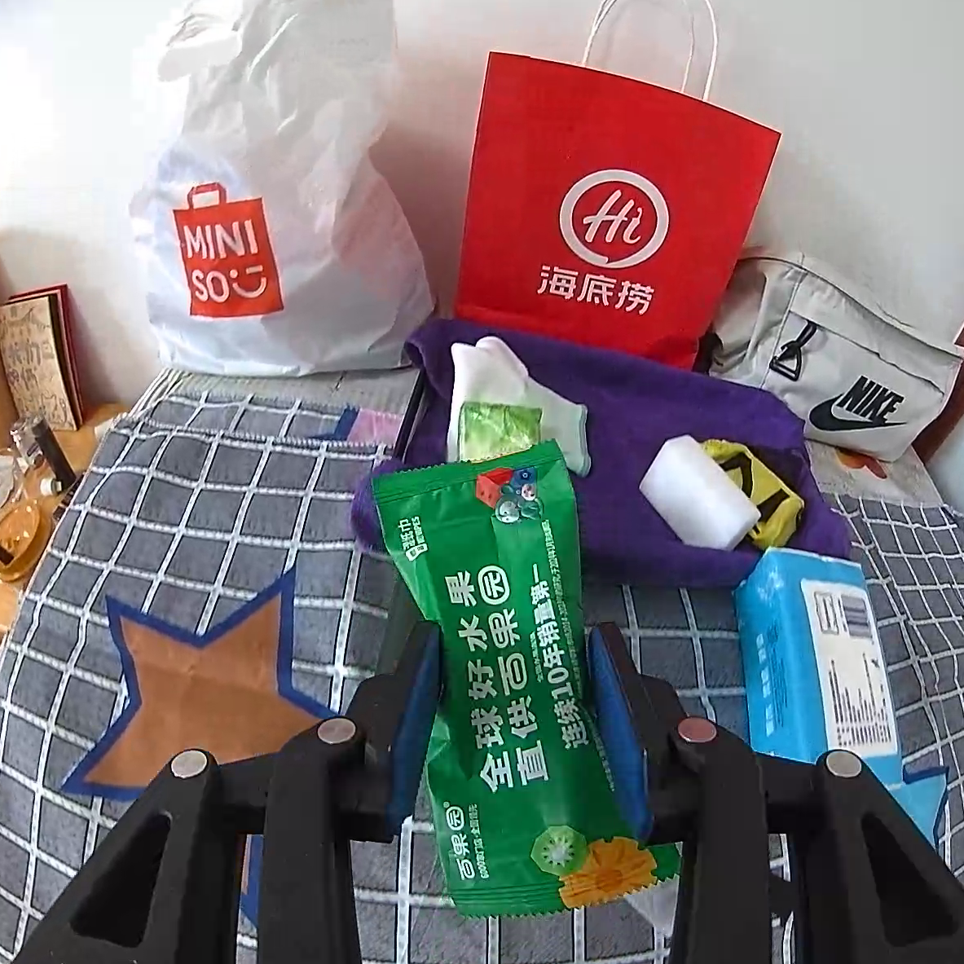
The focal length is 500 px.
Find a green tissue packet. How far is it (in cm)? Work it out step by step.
Pixel: (492, 430)
Opposite edges: (459, 430), (540, 434)
Apparent size = sqrt((540 - 459)**2 + (434 - 430)**2) = 81 px
Physical size ~ 5.2 cm
Distance = focal length * physical size / apparent size = 500 * 5.2 / 81 = 32.1 cm
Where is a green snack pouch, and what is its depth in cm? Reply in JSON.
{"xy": [533, 834], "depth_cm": 9.4}
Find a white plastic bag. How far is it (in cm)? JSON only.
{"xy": [279, 257], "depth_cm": 27.4}
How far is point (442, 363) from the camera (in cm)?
37.9
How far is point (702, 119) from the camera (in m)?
0.266
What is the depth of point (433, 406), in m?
0.376
